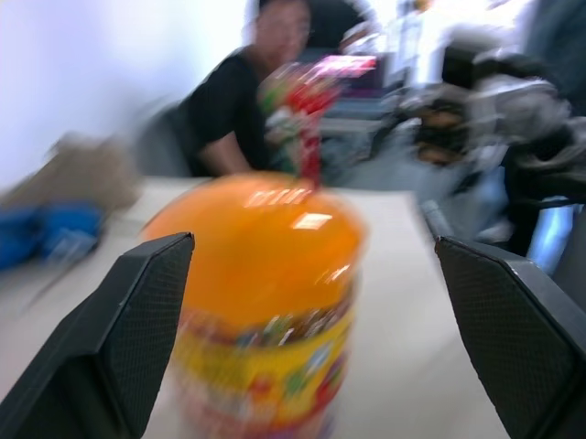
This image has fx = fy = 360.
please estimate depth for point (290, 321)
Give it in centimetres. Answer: roughly 19.8 centimetres
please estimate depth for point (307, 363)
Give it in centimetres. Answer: roughly 21.9 centimetres
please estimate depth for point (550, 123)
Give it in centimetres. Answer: roughly 36.0 centimetres
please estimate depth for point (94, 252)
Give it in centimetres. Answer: roughly 53.3 centimetres
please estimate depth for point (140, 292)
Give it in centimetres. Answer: roughly 6.7 centimetres
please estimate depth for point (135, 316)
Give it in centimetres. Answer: roughly 6.6 centimetres
